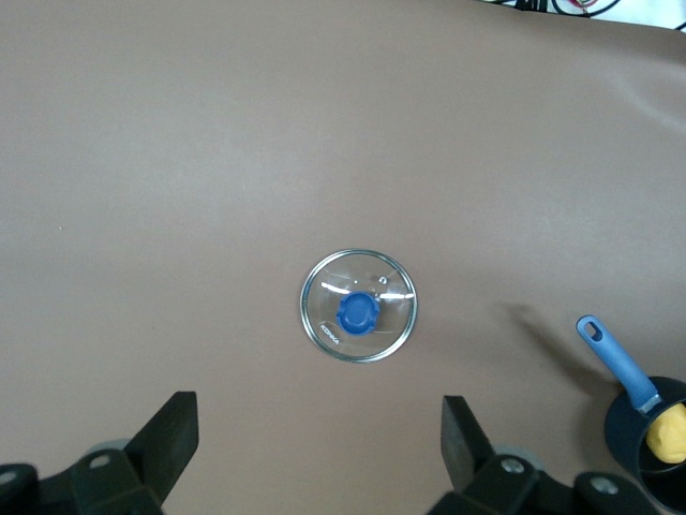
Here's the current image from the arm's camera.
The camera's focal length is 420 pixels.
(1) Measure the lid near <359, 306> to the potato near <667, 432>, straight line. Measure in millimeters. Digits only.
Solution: 464
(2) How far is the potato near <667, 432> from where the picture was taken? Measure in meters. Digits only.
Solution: 0.574
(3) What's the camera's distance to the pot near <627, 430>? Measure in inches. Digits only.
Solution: 22.6
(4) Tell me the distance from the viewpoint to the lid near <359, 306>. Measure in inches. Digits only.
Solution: 22.2
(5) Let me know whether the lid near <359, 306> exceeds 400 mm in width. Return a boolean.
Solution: false
